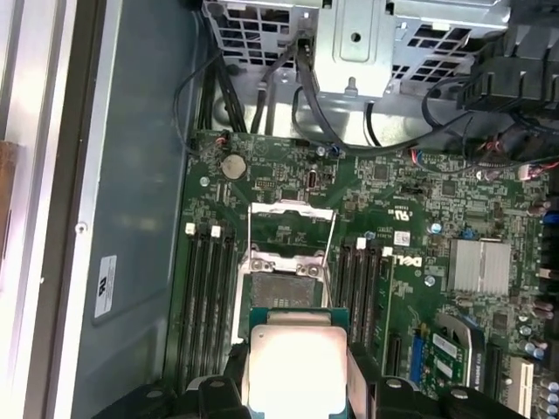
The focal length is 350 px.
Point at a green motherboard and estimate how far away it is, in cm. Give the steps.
Pixel: (408, 223)
Endpoints: (175, 259), (535, 292)
Size in the image = √((535 − 175)² + (292 − 259)²) = 362 px
True size ≈ 29.9 cm
Distance from the camera = focal length × true size / size in the image = 350 × 29.9 / 362 = 28.9 cm
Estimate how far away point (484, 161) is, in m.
0.285
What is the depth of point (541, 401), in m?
0.278
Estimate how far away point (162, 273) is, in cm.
26.2
